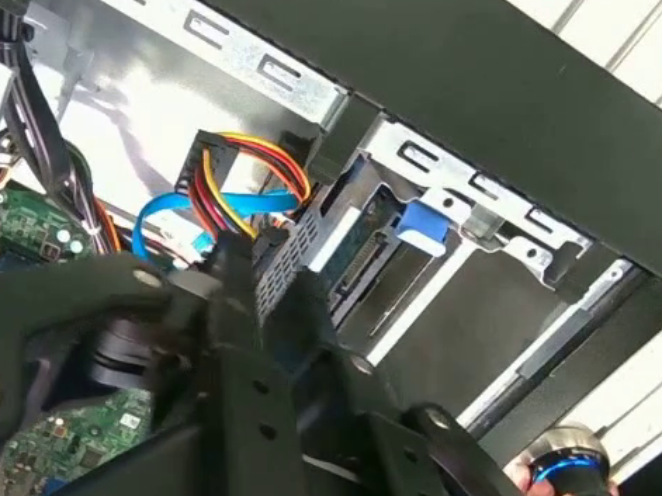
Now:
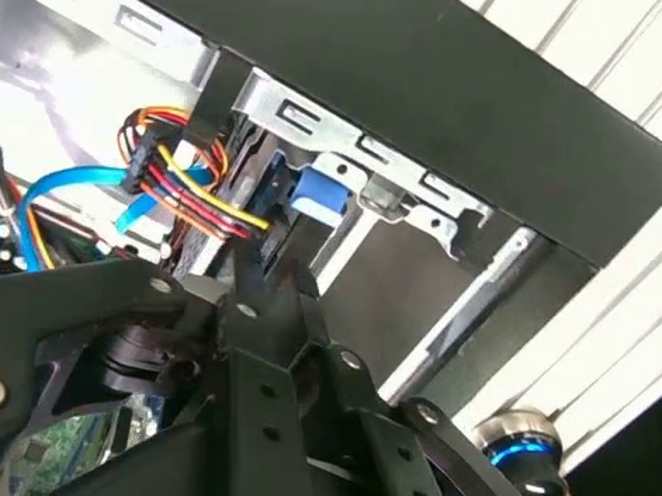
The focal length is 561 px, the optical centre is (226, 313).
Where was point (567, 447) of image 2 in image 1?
[614, 463]
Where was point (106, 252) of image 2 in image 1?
[181, 268]
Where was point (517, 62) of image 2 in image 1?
[632, 111]
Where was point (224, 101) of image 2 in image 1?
[349, 141]
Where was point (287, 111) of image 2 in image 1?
[407, 151]
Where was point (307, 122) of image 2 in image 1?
[425, 162]
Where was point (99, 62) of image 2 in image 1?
[175, 87]
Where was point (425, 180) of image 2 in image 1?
[530, 215]
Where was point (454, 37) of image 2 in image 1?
[573, 86]
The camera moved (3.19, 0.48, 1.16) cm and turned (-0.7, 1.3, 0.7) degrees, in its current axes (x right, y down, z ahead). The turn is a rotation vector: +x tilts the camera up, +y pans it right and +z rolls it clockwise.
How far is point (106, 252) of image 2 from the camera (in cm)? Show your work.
Match in image 1: (181, 268)
Lens distortion: small
Corrected for the turn = (181, 268) rotated by (0.7, -1.3, -0.7) degrees = (168, 262)
Parallax in x = 168 - 106 = 62 px
Pixels from centre = 168 - 226 = -58 px
Depth = (focal length * move right - pixels from centre * move ahead) / parallax = (561 * 3.19 - (-58) * 1.16) / 62 = (1789.59 - (-67.28)) / 62 = 1856.87 / 62 = 29.9 cm
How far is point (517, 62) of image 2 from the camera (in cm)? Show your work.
Match in image 1: (632, 111)
Lens distortion: too large to triangulate
Depth by eye: about 13.9 cm
